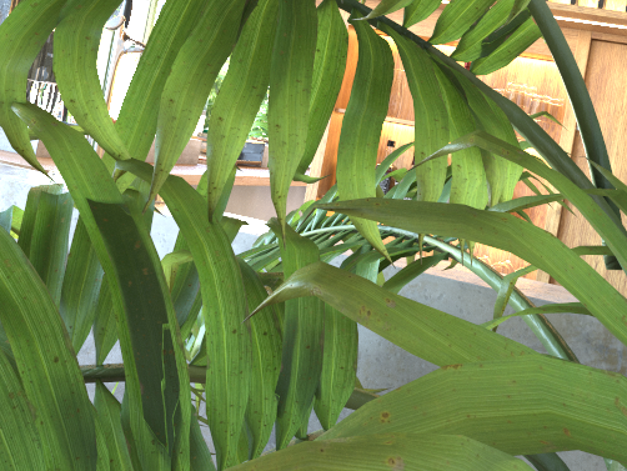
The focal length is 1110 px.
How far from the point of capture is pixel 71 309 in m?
1.26

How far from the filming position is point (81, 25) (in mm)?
944

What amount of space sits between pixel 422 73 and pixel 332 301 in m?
0.61

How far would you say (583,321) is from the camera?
2.40 metres

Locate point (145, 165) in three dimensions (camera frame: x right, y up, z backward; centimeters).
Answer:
(-14, 6, -98)

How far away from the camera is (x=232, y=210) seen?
7539 millimetres

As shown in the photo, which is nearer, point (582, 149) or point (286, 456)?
point (286, 456)

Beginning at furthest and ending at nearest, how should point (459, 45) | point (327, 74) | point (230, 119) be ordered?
point (459, 45) > point (327, 74) > point (230, 119)

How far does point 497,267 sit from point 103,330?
3.46 m

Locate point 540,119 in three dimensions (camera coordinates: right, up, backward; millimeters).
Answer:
(926, 468, -4467)

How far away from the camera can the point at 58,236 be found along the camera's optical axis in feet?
4.27

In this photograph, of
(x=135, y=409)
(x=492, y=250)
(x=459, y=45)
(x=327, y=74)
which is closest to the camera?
(x=135, y=409)

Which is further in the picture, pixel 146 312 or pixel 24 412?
pixel 146 312

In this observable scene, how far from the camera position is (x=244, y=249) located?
2729 mm

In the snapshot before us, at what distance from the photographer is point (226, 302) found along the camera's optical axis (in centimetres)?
91

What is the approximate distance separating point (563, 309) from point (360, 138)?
34cm

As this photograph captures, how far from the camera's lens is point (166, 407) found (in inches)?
33.7

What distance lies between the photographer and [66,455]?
803 millimetres

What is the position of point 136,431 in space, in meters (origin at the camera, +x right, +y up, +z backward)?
(-0.12, -0.14, -0.84)

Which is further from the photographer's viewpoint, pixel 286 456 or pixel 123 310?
pixel 123 310

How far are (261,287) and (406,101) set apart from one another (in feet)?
12.8

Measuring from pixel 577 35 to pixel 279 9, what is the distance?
358 cm

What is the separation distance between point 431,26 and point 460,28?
3455 millimetres
